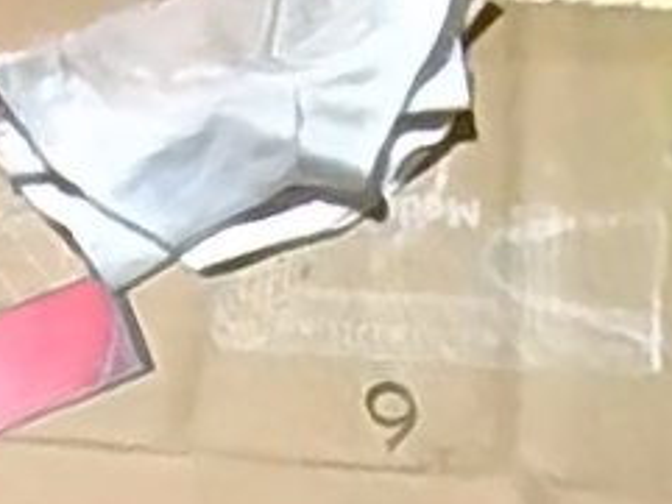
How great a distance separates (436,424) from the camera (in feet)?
1.822

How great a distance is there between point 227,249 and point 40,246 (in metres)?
0.061

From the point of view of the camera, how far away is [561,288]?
583 millimetres

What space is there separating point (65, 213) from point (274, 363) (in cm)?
8.4

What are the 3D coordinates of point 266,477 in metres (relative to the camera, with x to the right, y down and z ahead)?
(-0.022, 0.070, 0.548)

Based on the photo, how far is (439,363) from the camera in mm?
563

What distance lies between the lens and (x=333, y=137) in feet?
1.898

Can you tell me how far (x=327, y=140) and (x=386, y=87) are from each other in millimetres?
28

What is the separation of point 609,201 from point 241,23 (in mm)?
135

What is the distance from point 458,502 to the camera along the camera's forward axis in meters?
0.546

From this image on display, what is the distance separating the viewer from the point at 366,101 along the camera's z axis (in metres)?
0.585

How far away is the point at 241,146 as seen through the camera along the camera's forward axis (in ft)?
1.879

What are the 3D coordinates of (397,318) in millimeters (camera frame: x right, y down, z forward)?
(19, 21, 572)

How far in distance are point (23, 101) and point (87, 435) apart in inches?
4.38

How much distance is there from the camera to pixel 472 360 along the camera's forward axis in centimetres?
56.3

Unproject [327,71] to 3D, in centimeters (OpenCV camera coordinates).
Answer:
(-0.3, -5.9, 58.6)

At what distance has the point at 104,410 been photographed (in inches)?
21.80

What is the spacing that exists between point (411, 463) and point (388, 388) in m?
0.025
